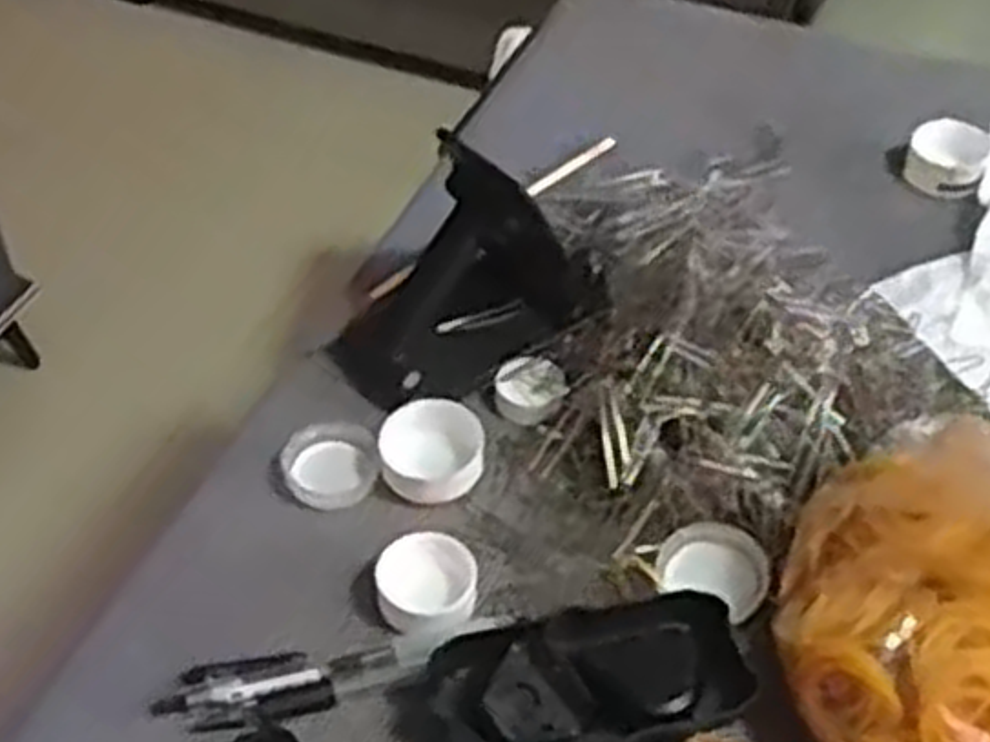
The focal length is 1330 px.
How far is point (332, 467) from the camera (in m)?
0.568
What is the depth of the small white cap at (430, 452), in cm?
56.4
